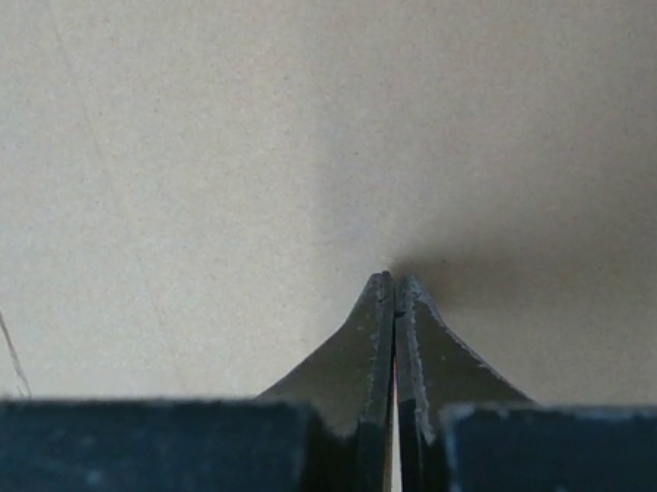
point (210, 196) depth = 168 millimeters
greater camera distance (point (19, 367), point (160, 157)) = Point (19, 367)
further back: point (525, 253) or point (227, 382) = Point (227, 382)
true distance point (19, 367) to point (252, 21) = 128 millimeters
